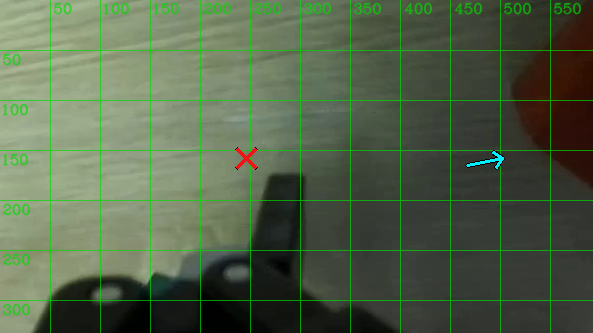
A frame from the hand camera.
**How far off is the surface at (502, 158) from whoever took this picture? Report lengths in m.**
Close to 0.230m.

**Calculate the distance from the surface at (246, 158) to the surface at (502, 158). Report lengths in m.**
Estimated: 0.082m.

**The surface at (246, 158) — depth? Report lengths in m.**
Roughly 0.242m.

